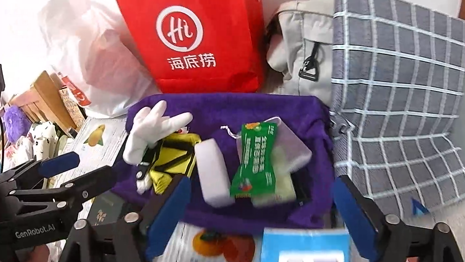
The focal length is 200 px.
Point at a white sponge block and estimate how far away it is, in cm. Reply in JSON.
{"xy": [215, 183], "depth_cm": 22.3}
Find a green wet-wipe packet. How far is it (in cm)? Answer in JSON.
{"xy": [255, 177], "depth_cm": 24.0}
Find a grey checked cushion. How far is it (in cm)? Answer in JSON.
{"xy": [400, 55], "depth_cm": 21.4}
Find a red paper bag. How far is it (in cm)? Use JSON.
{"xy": [193, 13], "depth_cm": 25.5}
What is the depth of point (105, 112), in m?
0.354
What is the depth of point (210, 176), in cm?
22.9
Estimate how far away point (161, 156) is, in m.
0.285
